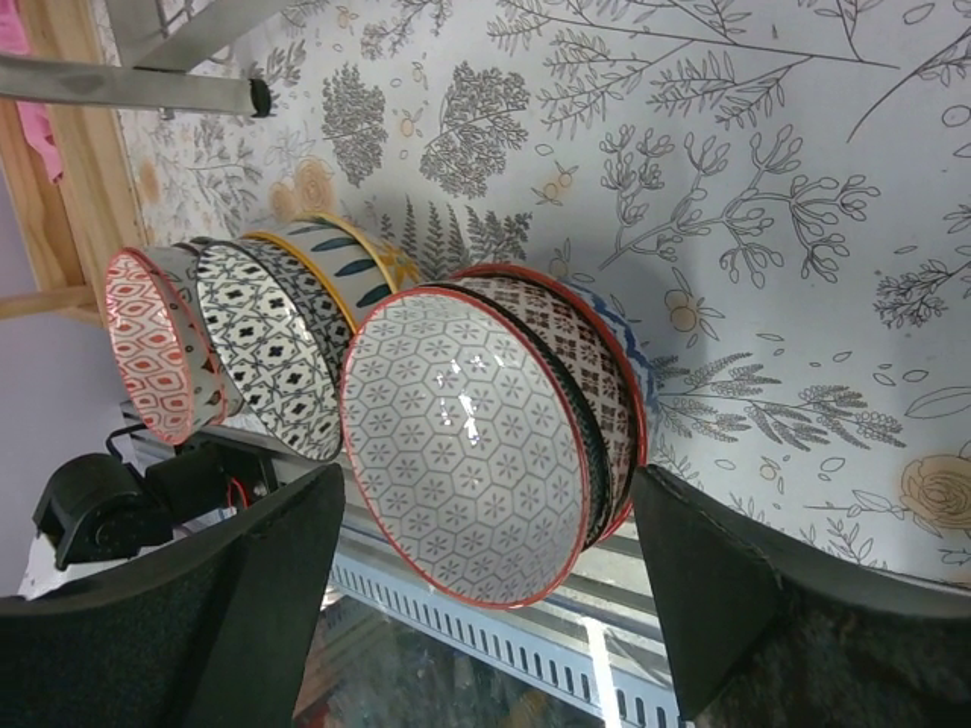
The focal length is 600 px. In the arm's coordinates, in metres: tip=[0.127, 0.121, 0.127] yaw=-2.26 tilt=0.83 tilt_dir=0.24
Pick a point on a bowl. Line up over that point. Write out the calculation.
Bowl: pixel (463, 439)
Going straight down, the gripper lands at: (580, 391)
Offset right in the picture ≈ -0.066 m
Offset up in the picture ≈ -0.049 m
Picture right, in the arm's axes = (cos(yaw), sin(yaw)) = (cos(-2.26), sin(-2.26)) = (-0.636, -0.772)
Picture up, in the arm's axes = (-sin(yaw), cos(yaw)) = (0.772, -0.636)
Move = offset right * picture right + offset up * picture up = -0.066 * (-0.636, -0.772) + (-0.049) * (0.772, -0.636) = (0.004, 0.082) m
Target = tip + move = (0.127, 0.121) + (0.004, 0.082) = (0.131, 0.203) m
Length of the move = sqrt(0.004^2 + 0.082^2) = 0.082 m
Lined up before the move (within 0.02 m)? 0.082 >= 0.02, so no
